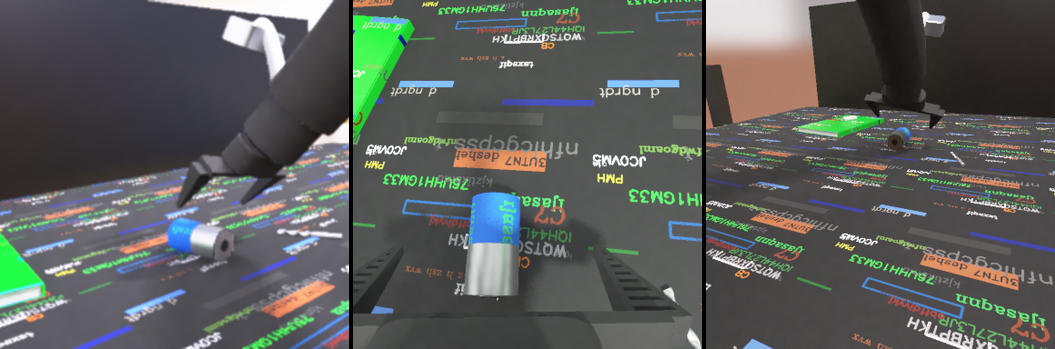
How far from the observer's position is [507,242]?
0.171m

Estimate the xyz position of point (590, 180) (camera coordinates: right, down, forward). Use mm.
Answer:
(47, 4, 208)

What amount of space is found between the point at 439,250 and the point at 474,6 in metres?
0.252

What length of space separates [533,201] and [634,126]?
3.86 inches

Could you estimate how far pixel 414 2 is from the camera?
31.6 centimetres

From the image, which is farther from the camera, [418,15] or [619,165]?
[418,15]

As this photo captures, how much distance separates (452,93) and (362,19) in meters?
0.148

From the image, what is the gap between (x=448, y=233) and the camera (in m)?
0.209

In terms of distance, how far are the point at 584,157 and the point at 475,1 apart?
0.712ft

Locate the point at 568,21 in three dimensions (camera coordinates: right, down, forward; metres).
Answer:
(0.040, -0.147, 0.271)

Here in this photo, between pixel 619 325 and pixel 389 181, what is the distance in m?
0.206

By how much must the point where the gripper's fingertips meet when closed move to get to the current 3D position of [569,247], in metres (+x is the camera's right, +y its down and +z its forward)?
(0.044, 0.011, 0.045)

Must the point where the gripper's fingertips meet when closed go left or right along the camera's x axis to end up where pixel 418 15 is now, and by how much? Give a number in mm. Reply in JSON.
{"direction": "left", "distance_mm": 104}

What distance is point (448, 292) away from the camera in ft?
0.631

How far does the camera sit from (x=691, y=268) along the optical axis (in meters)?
0.177

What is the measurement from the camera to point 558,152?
220mm

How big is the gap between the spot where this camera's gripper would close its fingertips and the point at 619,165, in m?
0.113

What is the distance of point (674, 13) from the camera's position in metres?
0.256

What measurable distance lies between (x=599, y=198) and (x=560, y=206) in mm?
28

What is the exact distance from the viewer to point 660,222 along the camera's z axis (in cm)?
18.9

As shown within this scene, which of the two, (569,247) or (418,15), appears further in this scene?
(418,15)

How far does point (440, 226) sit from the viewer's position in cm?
21.1

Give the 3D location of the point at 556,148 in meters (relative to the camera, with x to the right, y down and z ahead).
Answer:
(0.023, -0.020, 0.222)
